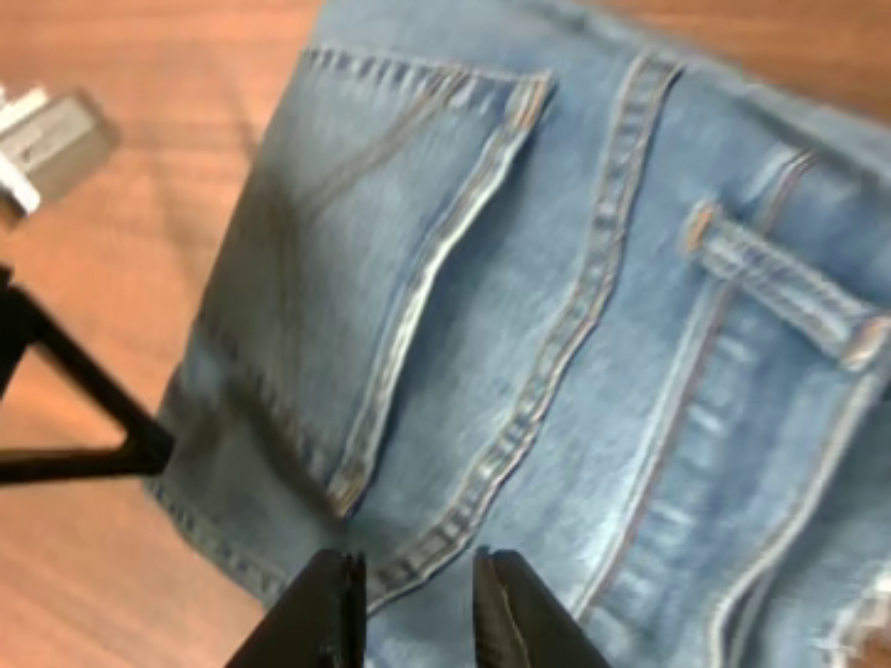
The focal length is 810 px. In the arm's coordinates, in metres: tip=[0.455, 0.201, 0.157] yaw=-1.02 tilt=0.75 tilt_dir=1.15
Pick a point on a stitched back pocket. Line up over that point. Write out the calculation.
Stitched back pocket: at (394, 134)
Spot straight below the gripper: (665, 496)
Gap right in the picture ≈ -0.093 m
Gap up in the picture ≈ 0.123 m
Picture right, in the arm's axes = (cos(yaw), sin(yaw)) = (cos(-1.02), sin(-1.02)) = (0.523, -0.852)
Picture up, in the arm's axes = (-sin(yaw), cos(yaw)) = (0.852, 0.523)
Move = gap right * picture right + gap up * picture up = -0.093 * (0.523, -0.852) + 0.123 * (0.852, 0.523) = (0.056, 0.144) m
New position = tip + move = (0.455, 0.201) + (0.056, 0.144) = (0.511, 0.345) m
Length of the move = sqrt(0.056^2 + 0.144^2) = 0.155 m
Lined up to begin with (within 0.02 m)? 0.155 >= 0.02, so no
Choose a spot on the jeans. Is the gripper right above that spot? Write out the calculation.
Jeans: at (627, 303)
Spot straight below the gripper: (665, 496)
Gap right in the picture ≈ -0.009 m
Gap up in the picture ≈ 0.055 m
Picture right, in the arm's axes = (cos(yaw), sin(yaw)) = (cos(-1.02), sin(-1.02)) = (0.523, -0.852)
Picture up, in the arm's axes = (-sin(yaw), cos(yaw)) = (0.852, 0.523)
Move = gap right * picture right + gap up * picture up = -0.009 * (0.523, -0.852) + 0.055 * (0.852, 0.523) = (0.042, 0.036) m
New position = tip + move = (0.455, 0.201) + (0.042, 0.036) = (0.497, 0.237) m
Length of the move = sqrt(0.042^2 + 0.036^2) = 0.055 m
Lined up (within 0.02 m)? 0.055 >= 0.02, so no
